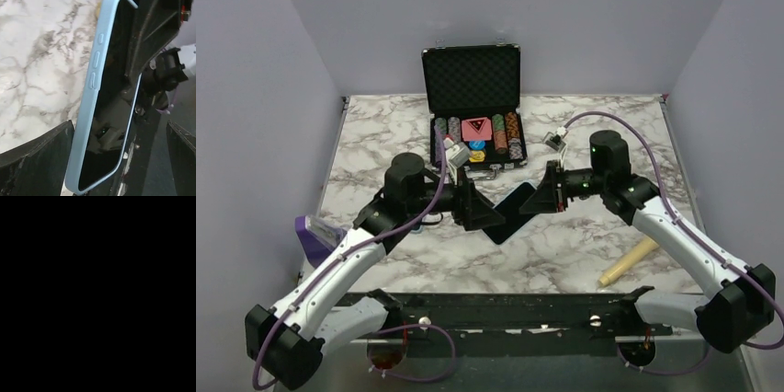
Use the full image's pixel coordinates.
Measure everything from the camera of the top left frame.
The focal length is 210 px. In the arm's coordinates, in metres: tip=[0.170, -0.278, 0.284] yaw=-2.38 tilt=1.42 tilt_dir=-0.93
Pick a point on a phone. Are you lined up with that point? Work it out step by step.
Phone: pixel (99, 157)
Spot straight below the gripper: (107, 133)
Error right in the image: about 0.001 m
Error up in the image: about -0.016 m
Image right, in the arm's axes = (cos(yaw), sin(yaw)) = (cos(-2.38), sin(-2.38)) = (-0.724, -0.690)
Image up, in the arm's axes = (-sin(yaw), cos(yaw)) = (0.690, -0.724)
Move = error right * image right + error up * image up = 0.001 * (-0.724, -0.690) + (-0.016) * (0.690, -0.724) = (-0.012, 0.011) m
New position = tip + move = (0.170, -0.278) + (-0.012, 0.011) = (0.158, -0.267) m
Distance to move = sqrt((-0.012)^2 + 0.011^2) = 0.016 m
Lined up (within 0.02 m)? 0.016 < 0.02, so yes
